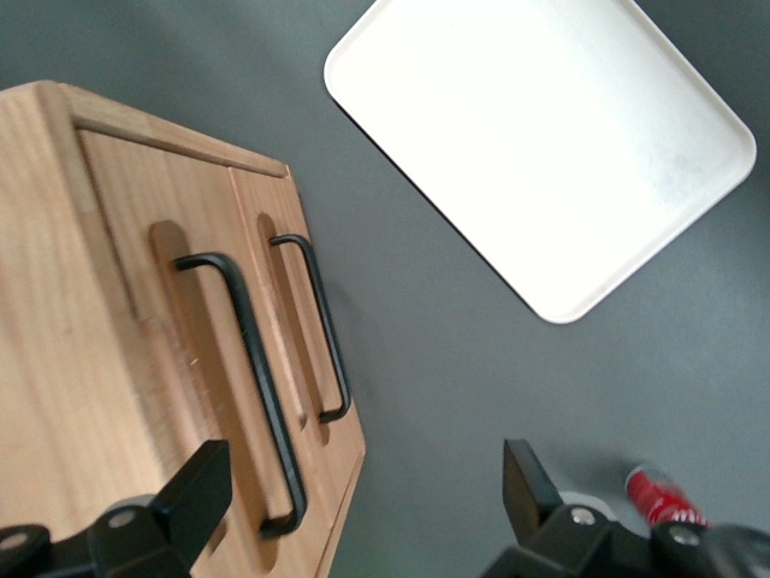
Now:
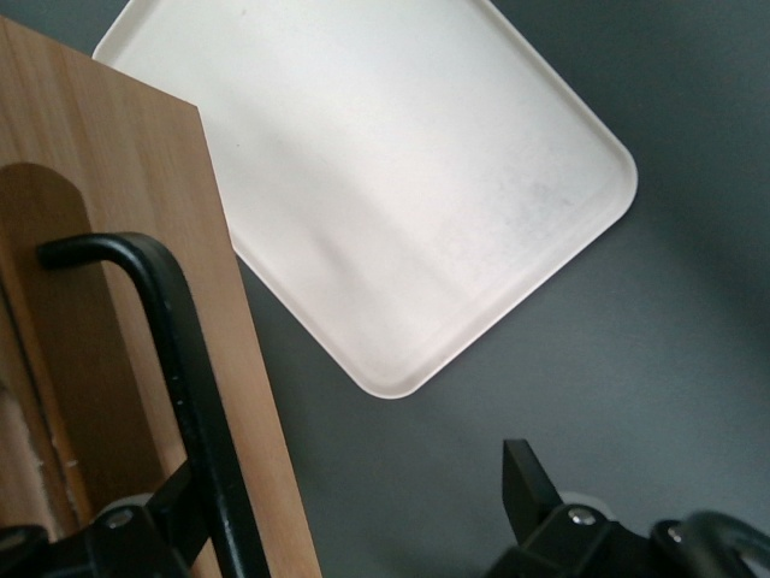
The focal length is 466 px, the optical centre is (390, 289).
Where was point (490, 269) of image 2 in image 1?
[640, 220]
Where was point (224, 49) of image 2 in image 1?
[437, 54]
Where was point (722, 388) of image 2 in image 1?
out of view
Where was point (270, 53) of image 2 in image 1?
[475, 57]
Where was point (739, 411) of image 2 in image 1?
out of view
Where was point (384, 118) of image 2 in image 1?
[563, 108]
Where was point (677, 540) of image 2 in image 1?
on the gripper
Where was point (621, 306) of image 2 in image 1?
[737, 246]
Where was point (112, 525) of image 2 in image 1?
on the gripper
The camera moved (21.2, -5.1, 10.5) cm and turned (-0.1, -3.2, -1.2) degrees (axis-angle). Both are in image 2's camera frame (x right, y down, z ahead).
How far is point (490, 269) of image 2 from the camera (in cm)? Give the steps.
Same point in image 1: (640, 220)
Lens distortion: small
With the camera's turn undone = (640, 220) rotated by (0.1, 3.2, 1.2) degrees = (676, 223)
Parallax in x = 676 - 490 = 186 px
Pixels from centre = 676 - 390 = 286 px
Depth = (focal length * move right - pixels from centre * move ahead) / parallax = (466 * 21.2 - 286 * 10.5) / 186 = (9879.2 - 3003) / 186 = 6876.2 / 186 = 37.0 cm
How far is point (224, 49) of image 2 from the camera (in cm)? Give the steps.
Same point in image 1: (437, 54)
Lens distortion: small
With the camera's turn undone = (437, 54) rotated by (0.1, 3.2, 1.2) degrees = (468, 53)
Parallax in x = 468 - 224 = 244 px
Pixels from centre = 468 - 390 = 78 px
Depth = (focal length * move right - pixels from centre * move ahead) / parallax = (466 * 21.2 - 78 * 10.5) / 244 = (9879.2 - 819) / 244 = 9060.2 / 244 = 37.1 cm
